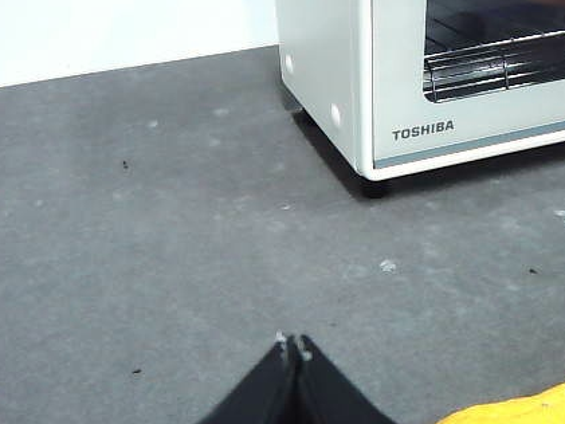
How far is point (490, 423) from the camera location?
19.8 cm

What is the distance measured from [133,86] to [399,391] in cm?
50.9

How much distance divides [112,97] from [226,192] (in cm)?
26.7

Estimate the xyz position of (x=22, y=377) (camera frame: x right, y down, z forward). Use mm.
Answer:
(-130, 83, 306)

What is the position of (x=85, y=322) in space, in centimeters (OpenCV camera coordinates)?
(-10.9, 6.1, 33.8)

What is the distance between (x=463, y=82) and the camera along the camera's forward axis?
0.37 metres

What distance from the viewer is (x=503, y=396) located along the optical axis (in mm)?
265

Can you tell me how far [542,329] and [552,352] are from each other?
0.053 ft

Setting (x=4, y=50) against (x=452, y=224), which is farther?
(x=4, y=50)

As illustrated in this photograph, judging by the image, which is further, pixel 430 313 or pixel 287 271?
pixel 287 271

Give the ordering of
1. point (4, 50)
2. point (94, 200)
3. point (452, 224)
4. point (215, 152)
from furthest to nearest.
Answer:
point (4, 50)
point (215, 152)
point (94, 200)
point (452, 224)

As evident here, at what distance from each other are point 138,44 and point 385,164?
449 mm

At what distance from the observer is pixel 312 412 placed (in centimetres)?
9.5

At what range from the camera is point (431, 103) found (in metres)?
0.38

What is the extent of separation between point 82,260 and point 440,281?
22.3cm

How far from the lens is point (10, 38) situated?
0.69 metres

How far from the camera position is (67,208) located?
453 millimetres

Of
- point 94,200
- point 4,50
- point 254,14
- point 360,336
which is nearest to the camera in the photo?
point 360,336

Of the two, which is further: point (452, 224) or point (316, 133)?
point (316, 133)

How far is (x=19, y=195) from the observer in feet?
1.57

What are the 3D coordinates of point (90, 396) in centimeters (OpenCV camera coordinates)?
(-9.1, 8.8, 29.0)

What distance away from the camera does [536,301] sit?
31.7cm

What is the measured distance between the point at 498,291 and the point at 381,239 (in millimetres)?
80
